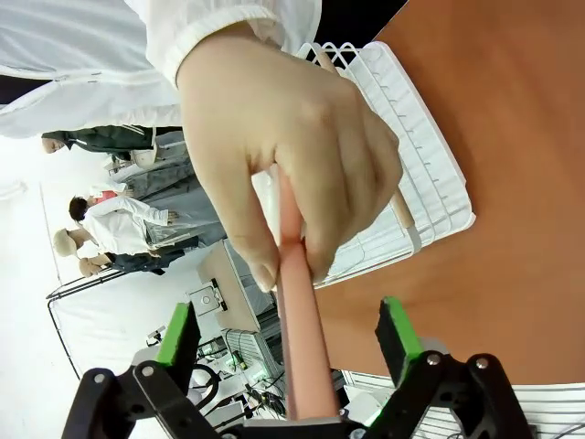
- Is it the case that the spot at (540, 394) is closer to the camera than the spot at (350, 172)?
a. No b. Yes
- a
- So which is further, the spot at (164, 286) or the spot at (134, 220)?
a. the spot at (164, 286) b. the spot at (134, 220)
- a
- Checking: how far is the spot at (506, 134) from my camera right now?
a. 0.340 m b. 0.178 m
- a
